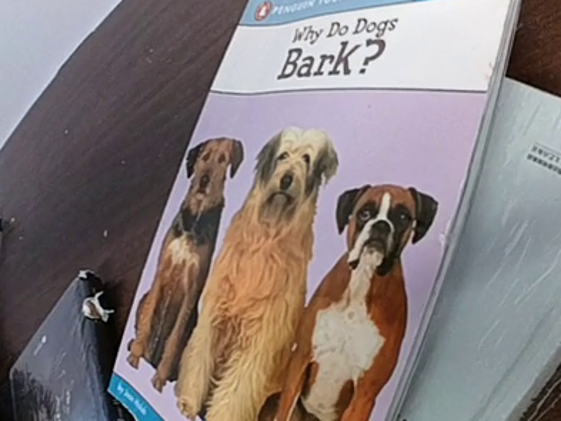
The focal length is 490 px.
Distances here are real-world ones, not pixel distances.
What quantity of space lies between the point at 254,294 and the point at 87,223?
23.1cm

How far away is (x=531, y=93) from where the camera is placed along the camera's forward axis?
141 millimetres

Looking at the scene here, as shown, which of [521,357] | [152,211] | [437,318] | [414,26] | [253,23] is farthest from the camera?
[152,211]

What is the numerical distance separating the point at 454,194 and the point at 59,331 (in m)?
0.277

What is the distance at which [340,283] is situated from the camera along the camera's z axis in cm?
15.4

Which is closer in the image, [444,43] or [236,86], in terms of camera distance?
[444,43]

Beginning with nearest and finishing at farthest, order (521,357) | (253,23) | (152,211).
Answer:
(521,357), (253,23), (152,211)

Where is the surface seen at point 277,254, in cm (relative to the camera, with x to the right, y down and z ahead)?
(-0.1, 1.6, 17.7)

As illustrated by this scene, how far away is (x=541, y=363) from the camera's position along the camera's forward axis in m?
0.116

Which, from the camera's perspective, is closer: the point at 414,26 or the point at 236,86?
the point at 414,26

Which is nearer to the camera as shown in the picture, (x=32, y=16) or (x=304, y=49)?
(x=304, y=49)

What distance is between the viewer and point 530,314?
4.83 inches

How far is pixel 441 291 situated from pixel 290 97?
10.5 cm

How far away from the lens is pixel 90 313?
0.284m

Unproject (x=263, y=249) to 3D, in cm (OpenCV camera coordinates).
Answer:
(-0.6, 1.5, 18.3)

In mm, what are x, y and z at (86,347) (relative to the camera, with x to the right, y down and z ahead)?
(-120, 81, 272)

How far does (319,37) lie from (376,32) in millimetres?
32

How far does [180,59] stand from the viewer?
0.339 meters

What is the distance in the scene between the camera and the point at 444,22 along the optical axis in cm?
15.8

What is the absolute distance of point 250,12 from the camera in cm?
25.0

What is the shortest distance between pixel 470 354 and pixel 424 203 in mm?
48

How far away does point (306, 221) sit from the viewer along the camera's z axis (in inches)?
6.80

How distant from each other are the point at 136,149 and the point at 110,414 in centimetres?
18.5
